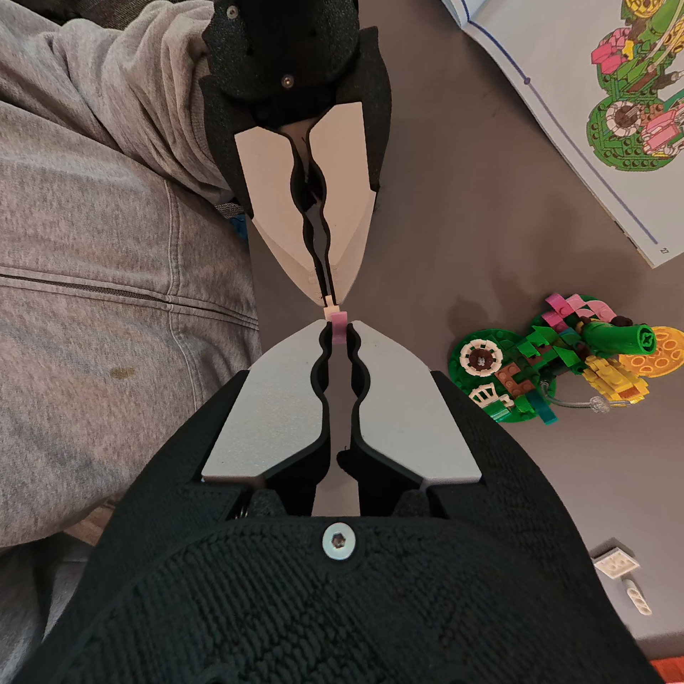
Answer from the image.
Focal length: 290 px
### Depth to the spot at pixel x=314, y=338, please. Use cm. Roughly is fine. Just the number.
11

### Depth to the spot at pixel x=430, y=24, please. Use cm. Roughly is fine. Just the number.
19

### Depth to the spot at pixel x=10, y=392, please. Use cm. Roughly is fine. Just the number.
19

